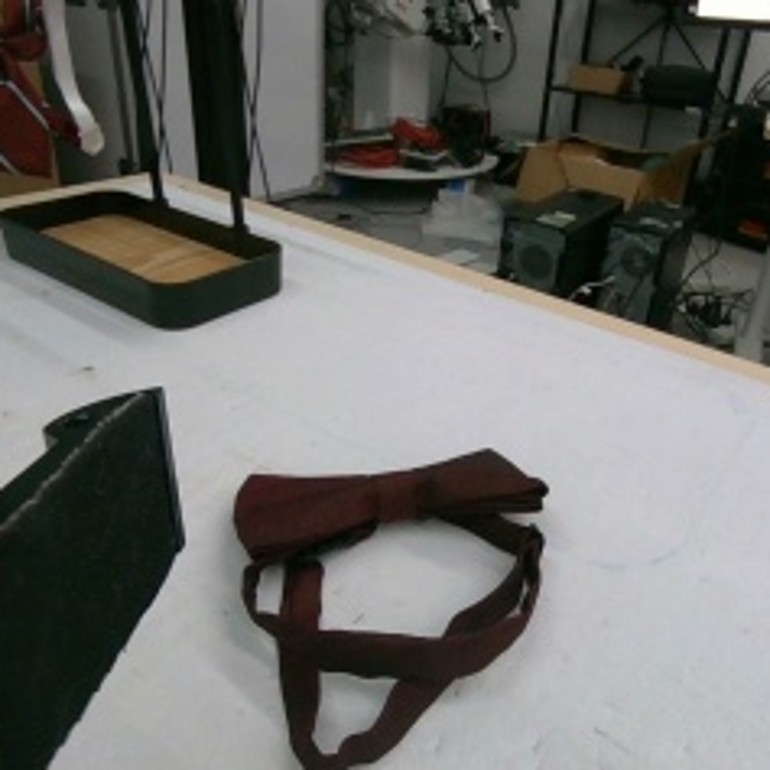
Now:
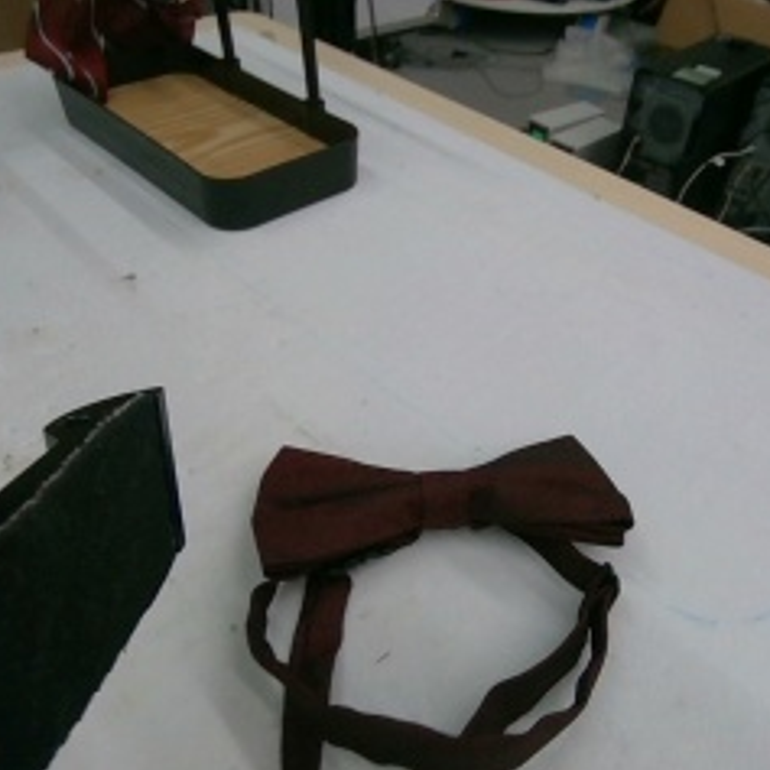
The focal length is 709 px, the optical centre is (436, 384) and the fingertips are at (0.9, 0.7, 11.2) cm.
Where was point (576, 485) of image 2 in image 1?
[499, 473]
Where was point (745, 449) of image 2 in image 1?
[630, 451]
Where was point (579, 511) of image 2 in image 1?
[504, 488]
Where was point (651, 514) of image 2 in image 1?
[562, 499]
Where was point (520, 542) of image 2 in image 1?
[458, 528]
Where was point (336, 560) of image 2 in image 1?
[311, 545]
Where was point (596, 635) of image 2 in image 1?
[530, 573]
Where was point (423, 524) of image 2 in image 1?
[379, 516]
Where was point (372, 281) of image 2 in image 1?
[306, 358]
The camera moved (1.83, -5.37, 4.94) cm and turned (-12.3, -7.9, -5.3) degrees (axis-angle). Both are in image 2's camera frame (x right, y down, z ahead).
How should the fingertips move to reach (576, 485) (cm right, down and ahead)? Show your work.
In image 1: (499, 473)
Lens distortion: small
With the camera's turn undone = (499, 473) rotated by (12.3, 7.9, 5.3) degrees = (597, 331)
Parallax in y = 331 - 485 = -154 px
Pixels from centre = 331 - 384 = -53 px
Depth = (focal length * move down - pixels from centre * move ahead) / parallax = (709 * (-5.37) - (-53) * 4.94) / (-154) = (-3807.33 - (-261.82)) / (-154) = -3545.51 / (-154) = 23.0 cm
Right of the camera = (x - centre x) * depth / focal length = (576 - 436) * 23.0 / 709 = 4.5 cm
Down from the camera = (y - centre y) * depth / focal length = (485 - 384) * 23.0 / 709 = 3.3 cm
Offset = (right, down, depth) - fingertips = (4.5, 3.3, 23.0) - (0.9, 0.7, 11.2) = (3.6, 2.6, 11.8) cm
Between the fingers? no
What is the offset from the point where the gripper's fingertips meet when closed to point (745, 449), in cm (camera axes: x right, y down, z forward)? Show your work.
In image 1: (630, 451)
Lens distortion: small
With the camera's turn undone = (630, 451) rotated by (12.3, 7.9, 5.3) degrees = (740, 321)
Parallax in y = 321 - 449 = -128 px
Pixels from centre = 321 - 384 = -63 px
Depth = (focal length * move down - pixels from centre * move ahead) / parallax = (709 * (-5.37) - (-63) * 4.94) / (-128) = (-3807.33 - (-311.22)) / (-128) = -3496.11 / (-128) = 27.3 cm
Right of the camera = (x - centre x) * depth / focal length = (745 - 436) * 27.3 / 709 = 11.9 cm
Down from the camera = (y - centre y) * depth / focal length = (449 - 384) * 27.3 / 709 = 2.5 cm
Offset = (right, down, depth) - fingertips = (11.9, 2.5, 27.3) - (0.9, 0.7, 11.2) = (11.0, 1.8, 16.1) cm
Between the fingers? no
